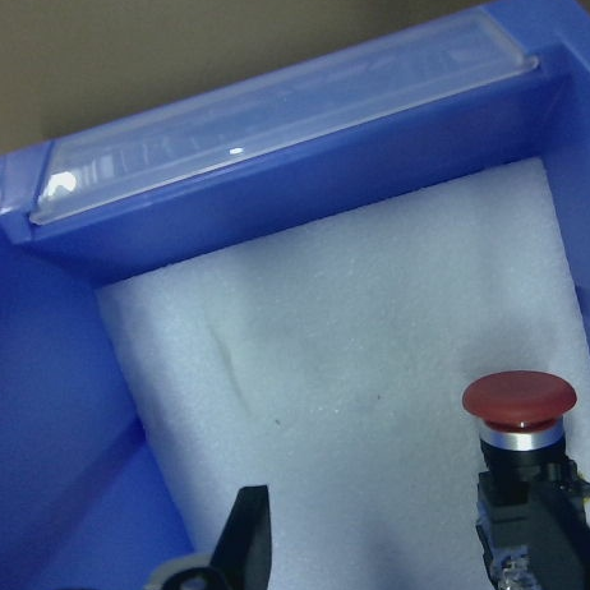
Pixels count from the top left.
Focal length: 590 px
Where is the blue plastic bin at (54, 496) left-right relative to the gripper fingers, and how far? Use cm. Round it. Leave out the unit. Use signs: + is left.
10

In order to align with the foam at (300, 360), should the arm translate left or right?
left

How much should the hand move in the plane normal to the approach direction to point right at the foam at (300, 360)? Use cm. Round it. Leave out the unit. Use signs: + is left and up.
3, 3

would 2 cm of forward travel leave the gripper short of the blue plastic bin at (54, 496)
No

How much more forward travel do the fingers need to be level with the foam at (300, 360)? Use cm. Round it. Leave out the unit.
7

